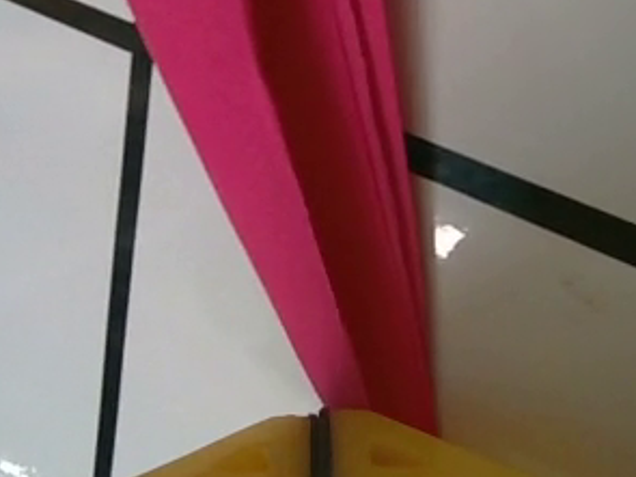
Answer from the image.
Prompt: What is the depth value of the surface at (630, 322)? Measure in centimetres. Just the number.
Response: 8.1

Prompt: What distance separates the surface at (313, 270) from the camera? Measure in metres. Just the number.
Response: 0.092

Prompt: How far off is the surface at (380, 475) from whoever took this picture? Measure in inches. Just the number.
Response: 3.0

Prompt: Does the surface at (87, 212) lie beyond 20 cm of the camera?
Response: no

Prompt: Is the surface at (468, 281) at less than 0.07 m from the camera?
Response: no

